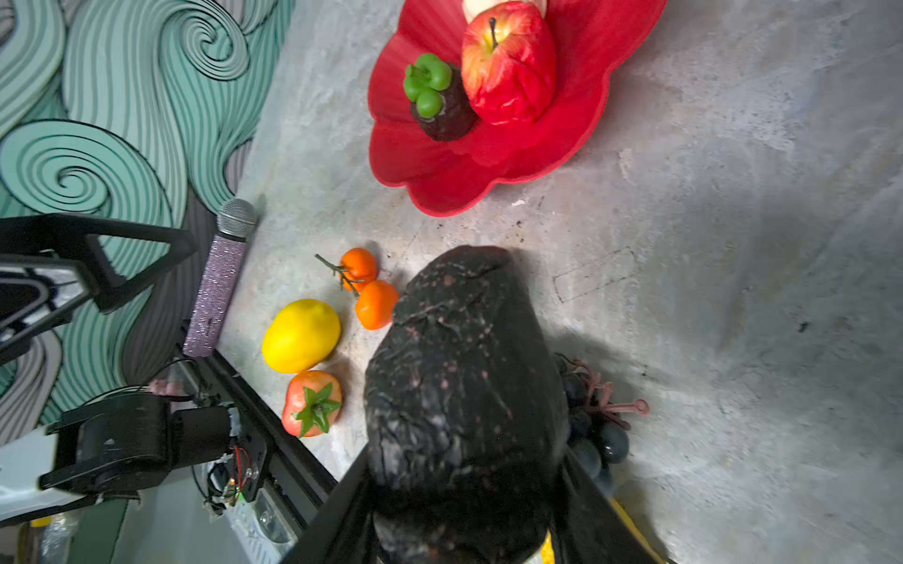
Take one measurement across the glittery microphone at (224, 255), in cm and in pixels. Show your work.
Actual size ≈ 24.2 cm
Endpoints: (192, 356), (243, 200)
Size in pixels = √((243 − 192)² + (356 − 200)²) = 164 px
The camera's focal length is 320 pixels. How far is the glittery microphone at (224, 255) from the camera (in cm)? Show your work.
Distance from the camera = focal length × actual size / size in pixels = 320 × 24.2 / 164 = 47.2 cm
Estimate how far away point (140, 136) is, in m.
0.52
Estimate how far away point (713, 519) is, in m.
0.16
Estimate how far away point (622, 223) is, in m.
0.21
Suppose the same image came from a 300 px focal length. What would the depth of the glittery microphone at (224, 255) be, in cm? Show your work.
Distance from the camera = focal length × actual size / size in pixels = 300 × 24.2 / 164 = 44.3 cm
